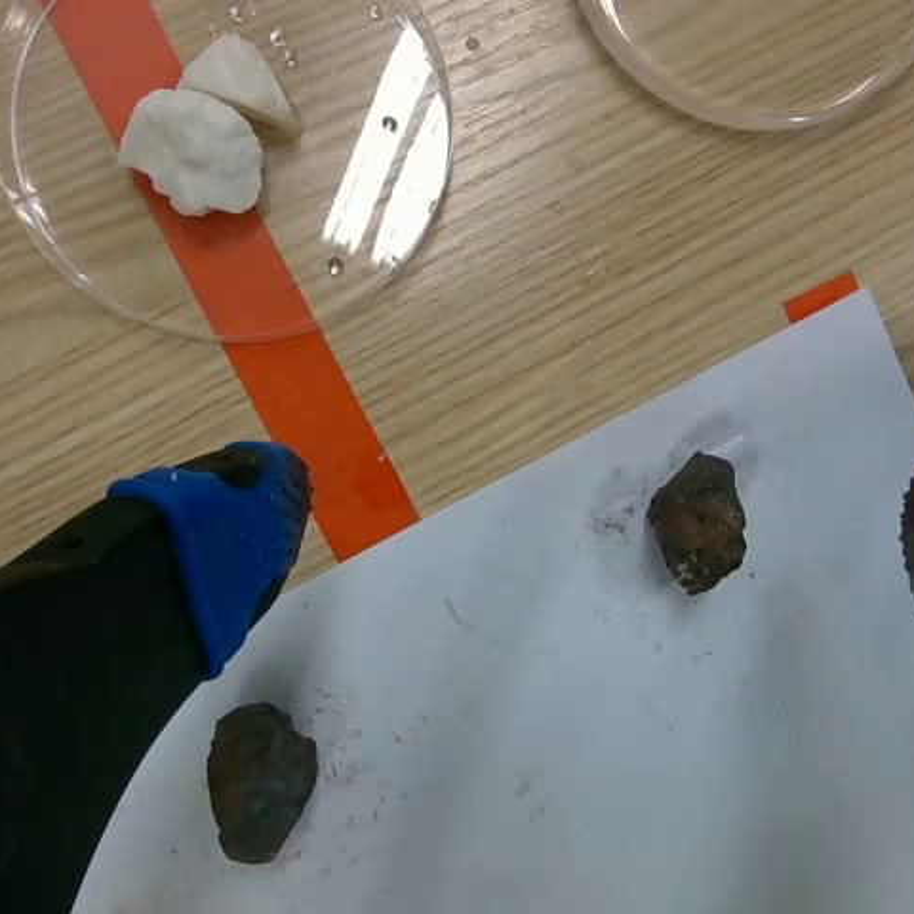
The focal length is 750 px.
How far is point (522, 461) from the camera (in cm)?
16.6
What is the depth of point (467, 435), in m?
0.164
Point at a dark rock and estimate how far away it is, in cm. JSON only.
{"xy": [695, 518], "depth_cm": 15.2}
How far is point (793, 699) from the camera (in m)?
0.172
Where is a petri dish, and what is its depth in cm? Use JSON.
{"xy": [96, 248], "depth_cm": 15.6}
